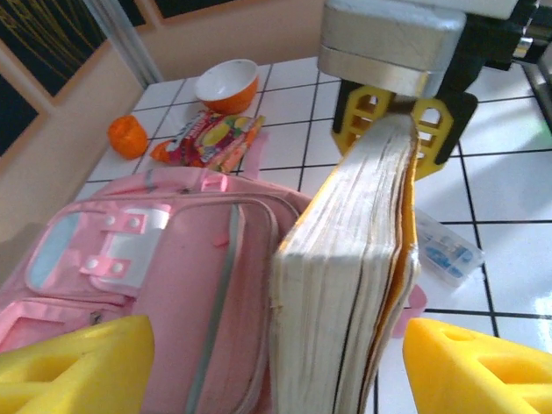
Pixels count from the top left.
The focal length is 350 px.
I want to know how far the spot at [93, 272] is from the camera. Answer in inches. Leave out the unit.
15.3
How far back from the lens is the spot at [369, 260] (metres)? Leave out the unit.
0.071
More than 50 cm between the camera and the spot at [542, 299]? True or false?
False.
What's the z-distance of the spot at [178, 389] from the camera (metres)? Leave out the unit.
0.283
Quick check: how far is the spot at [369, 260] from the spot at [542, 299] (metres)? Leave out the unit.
0.327
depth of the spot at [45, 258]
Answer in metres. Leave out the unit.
0.417
